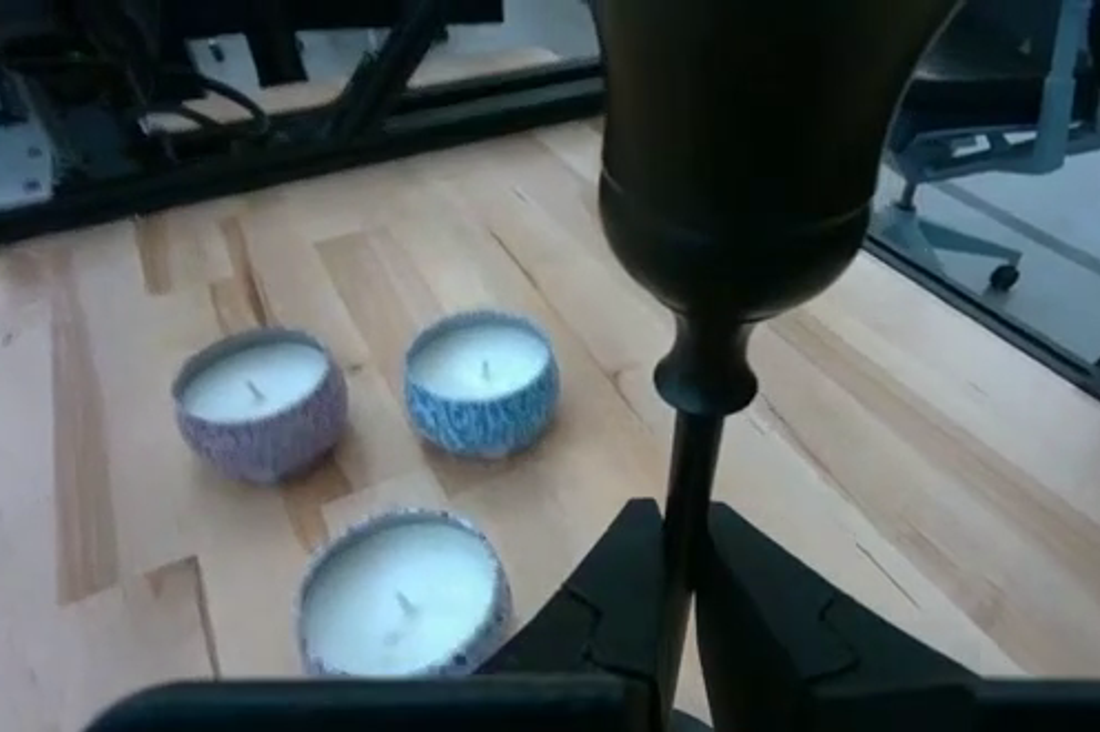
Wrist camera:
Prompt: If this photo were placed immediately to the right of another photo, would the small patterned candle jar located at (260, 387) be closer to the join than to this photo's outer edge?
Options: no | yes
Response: yes

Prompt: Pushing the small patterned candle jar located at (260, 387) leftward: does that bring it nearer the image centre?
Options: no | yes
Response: no

